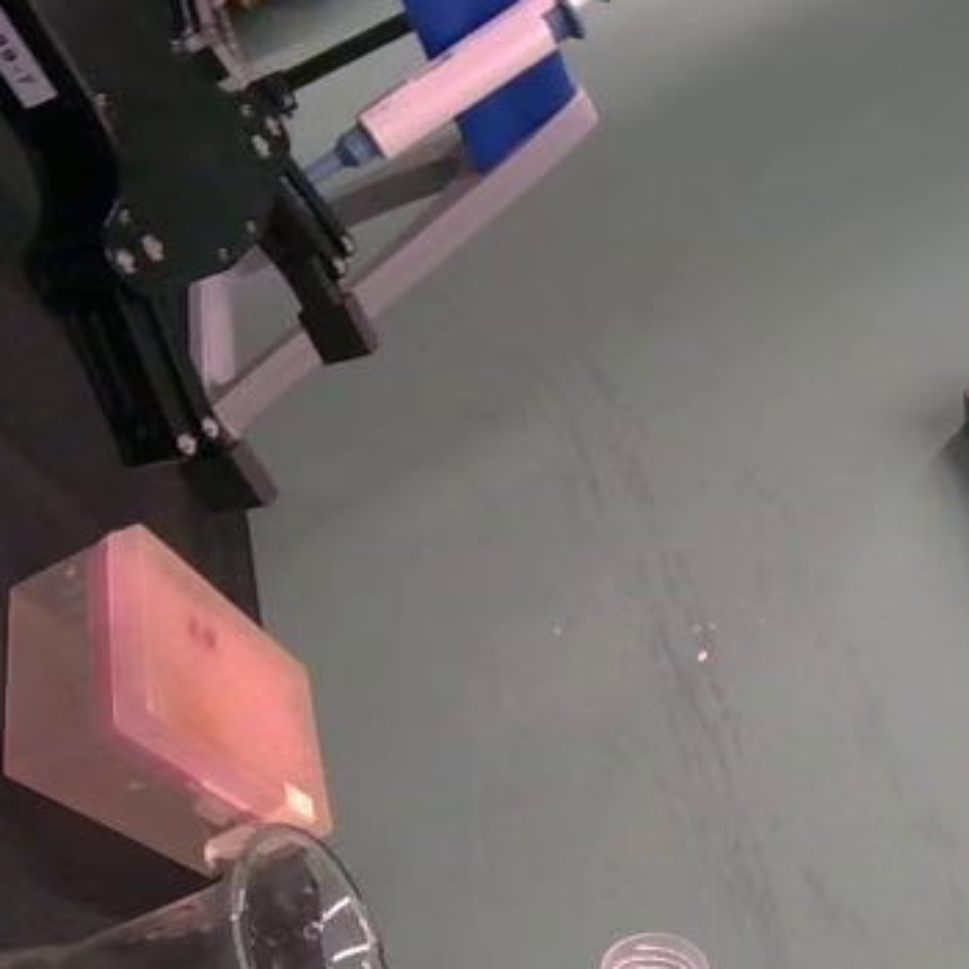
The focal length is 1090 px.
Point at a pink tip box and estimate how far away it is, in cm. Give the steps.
Position in the image: (158, 710)
Opposite edges: (11, 594), (267, 818)
Apparent size = sqrt((267 - 11)^2 + (818 - 594)^2) = 340 px
Physical size ≈ 11.8 cm
Depth = focal length * physical size / apparent size = 1090 * 11.8 / 340 = 37.8 cm
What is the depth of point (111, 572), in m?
0.37
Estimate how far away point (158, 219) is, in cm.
25.1
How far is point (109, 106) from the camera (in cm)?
24.1
